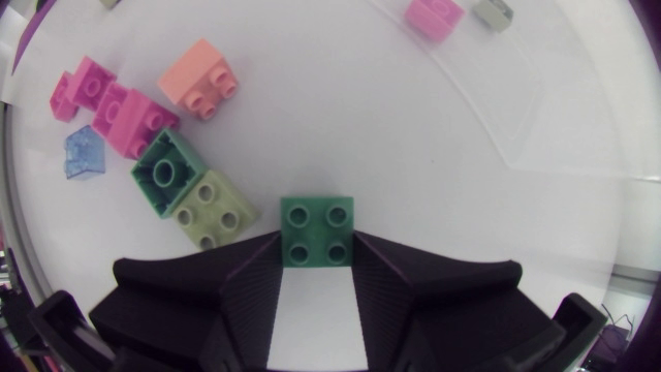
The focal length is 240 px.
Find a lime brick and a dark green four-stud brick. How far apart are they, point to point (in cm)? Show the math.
Lime brick: pixel (214, 212), depth ≈ 9.6 cm
Dark green four-stud brick: pixel (317, 230), depth ≈ 9.8 cm
Offset across the image ≈ 4.6 cm
Depth offset = 9.8 - 9.6 = 0.2 cm
Distance = √(offset across the image² + depth offset²) = √(4.6² + 0.2²) = 4.6 cm
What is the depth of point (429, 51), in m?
0.132
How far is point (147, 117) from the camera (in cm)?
8.9
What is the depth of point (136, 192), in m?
0.111
